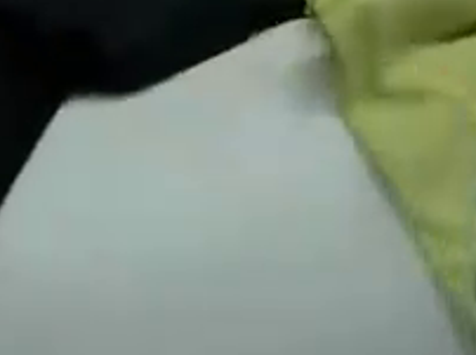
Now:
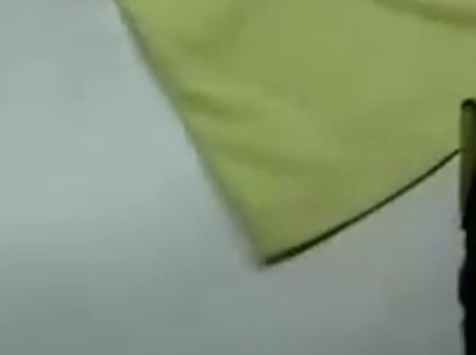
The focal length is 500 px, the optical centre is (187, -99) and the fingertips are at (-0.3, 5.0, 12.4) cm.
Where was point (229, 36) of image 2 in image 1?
[451, 159]
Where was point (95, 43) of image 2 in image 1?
[329, 171]
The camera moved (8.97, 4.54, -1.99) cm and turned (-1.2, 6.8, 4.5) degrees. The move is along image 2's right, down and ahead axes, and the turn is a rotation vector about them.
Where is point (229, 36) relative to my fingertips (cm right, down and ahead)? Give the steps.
Same point in image 1: (451, 159)
Lens distortion: too large to triangulate
Depth by eye ≈ 22.2 cm
Right of the camera ≈ 1.9 cm
Down from the camera ≈ 6.2 cm
From the fingertips = (right, down, depth) - fingertips = (1.9, 6.2, 22.2) - (-0.3, 5.0, 12.4) = (2.2, 1.2, 9.8) cm
Between the fingers? no
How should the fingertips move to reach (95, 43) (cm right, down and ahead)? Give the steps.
Same point in image 1: (329, 171)
Lens distortion: too large to triangulate
Depth by eye ≈ 21.5 cm
Right of the camera ≈ -4.1 cm
Down from the camera ≈ 6.4 cm
From the fingertips = (right, down, depth) - fingertips = (-4.1, 6.4, 21.5) - (-0.3, 5.0, 12.4) = (-3.8, 1.4, 9.1) cm
Between the fingers? no
